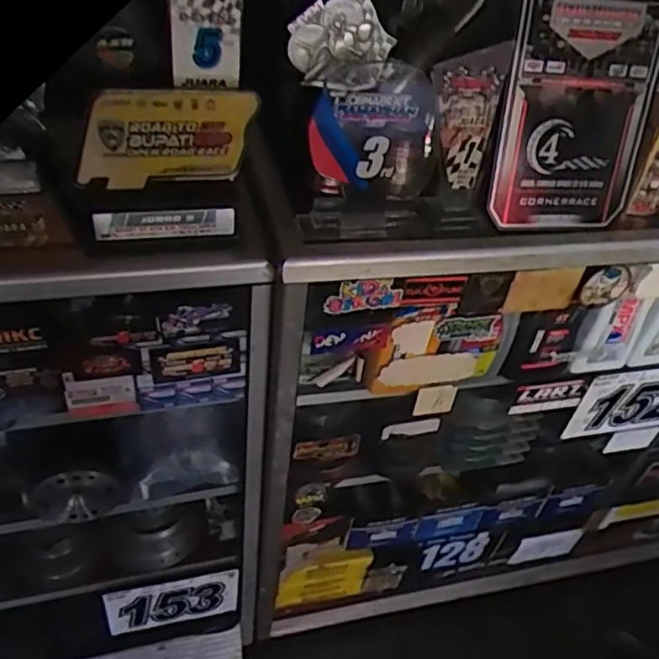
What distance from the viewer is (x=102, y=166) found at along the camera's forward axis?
0.69 m

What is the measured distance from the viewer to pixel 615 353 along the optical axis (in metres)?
0.94

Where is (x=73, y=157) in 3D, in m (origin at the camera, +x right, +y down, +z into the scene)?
(-0.274, -0.184, 0.669)

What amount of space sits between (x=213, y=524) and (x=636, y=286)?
0.77 metres

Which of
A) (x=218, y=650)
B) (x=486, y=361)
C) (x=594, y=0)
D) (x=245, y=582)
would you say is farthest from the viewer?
(x=218, y=650)

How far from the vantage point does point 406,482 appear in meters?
1.10

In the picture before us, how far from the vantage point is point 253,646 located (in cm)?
132.6

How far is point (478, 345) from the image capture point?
84.5 cm

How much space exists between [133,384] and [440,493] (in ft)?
2.02

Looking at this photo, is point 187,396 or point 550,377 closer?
point 187,396

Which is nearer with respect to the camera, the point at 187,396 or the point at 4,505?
the point at 187,396

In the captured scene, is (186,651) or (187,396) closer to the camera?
(187,396)

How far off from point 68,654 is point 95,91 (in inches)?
41.40

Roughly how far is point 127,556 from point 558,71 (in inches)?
38.97

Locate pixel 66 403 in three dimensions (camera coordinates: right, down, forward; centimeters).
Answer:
(-32.5, 9.2, 77.4)

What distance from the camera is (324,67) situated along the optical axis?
2.218ft

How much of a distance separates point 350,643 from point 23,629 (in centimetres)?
65.8

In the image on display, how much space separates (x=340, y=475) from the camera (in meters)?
0.99

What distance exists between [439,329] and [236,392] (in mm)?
284

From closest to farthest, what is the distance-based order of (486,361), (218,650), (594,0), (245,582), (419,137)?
(594,0) < (419,137) < (486,361) < (245,582) < (218,650)

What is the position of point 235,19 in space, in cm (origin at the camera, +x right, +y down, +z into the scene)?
(-9.2, -30.4, 61.2)

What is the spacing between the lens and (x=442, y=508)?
1.15m

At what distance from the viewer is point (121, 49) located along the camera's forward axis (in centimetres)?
61.7
